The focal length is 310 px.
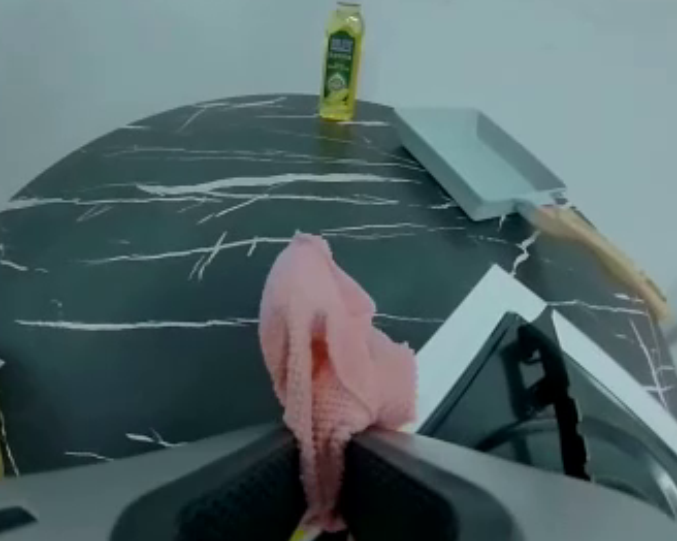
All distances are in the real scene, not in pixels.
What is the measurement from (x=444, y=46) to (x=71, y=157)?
678mm

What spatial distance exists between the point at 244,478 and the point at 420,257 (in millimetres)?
251

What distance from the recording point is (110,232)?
26.7 centimetres

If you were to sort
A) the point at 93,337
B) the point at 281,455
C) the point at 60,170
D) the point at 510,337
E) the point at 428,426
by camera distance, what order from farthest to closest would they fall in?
the point at 60,170, the point at 93,337, the point at 510,337, the point at 428,426, the point at 281,455

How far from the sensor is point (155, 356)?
0.202 meters

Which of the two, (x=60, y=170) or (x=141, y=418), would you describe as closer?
(x=141, y=418)

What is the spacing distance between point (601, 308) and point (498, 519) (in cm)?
33.5

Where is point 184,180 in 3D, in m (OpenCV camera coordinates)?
(-0.172, -0.101, 0.322)

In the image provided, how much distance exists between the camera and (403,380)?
10.8 cm

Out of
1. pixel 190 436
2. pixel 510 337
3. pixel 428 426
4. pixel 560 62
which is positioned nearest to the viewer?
pixel 428 426

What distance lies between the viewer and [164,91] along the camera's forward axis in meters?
0.559

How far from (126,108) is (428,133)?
585mm

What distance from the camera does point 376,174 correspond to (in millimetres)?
363

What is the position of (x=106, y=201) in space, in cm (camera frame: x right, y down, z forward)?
(-25.5, -7.7, 29.2)

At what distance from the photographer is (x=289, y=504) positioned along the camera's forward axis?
8.7 cm

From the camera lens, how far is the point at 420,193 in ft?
1.150

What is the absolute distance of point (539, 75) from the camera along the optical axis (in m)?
0.483

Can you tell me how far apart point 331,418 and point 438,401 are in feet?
0.171

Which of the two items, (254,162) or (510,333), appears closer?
(510,333)

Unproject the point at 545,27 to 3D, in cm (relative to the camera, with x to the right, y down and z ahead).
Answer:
(37.6, -43.8, 42.2)

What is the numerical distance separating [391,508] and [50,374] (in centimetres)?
25.4

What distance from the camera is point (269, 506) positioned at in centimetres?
7.7

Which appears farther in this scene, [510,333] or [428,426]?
[510,333]
